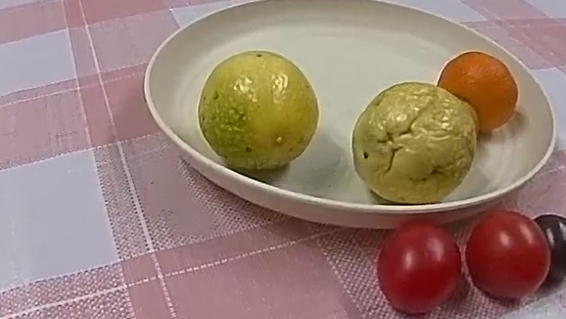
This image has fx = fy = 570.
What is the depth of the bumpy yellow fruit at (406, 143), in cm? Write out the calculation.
Physical size ≈ 4.7 cm
Opposite edges: (352, 143), (477, 143)
Apparent size = 477 - 352 = 125 px
Distance from the camera = focal length × physical size / apparent size = 570 × 4.7 / 125 = 21.4 cm
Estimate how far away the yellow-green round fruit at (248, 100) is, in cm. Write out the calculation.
Physical size ≈ 4.9 cm
Opposite edges: (218, 63), (296, 159)
Apparent size = √((296 - 218)² + (159 - 63)²) = 124 px
Distance from the camera = focal length × physical size / apparent size = 570 × 4.9 / 124 = 22.5 cm
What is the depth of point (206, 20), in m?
0.296
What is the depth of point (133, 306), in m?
0.191
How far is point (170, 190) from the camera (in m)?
0.235
